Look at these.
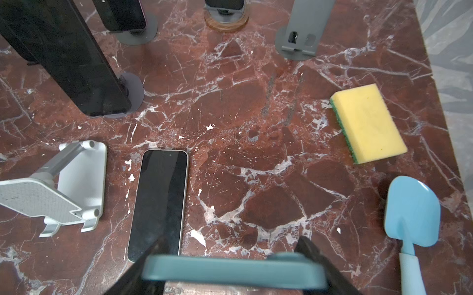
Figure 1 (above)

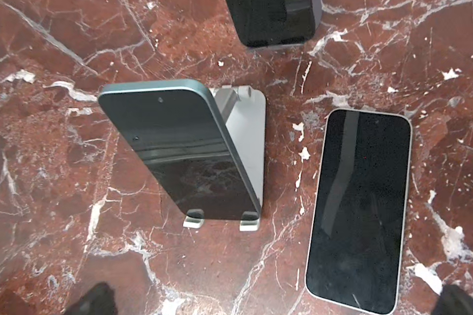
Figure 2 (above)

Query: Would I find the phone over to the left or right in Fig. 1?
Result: Left.
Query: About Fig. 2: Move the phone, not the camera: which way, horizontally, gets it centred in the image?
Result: Left.
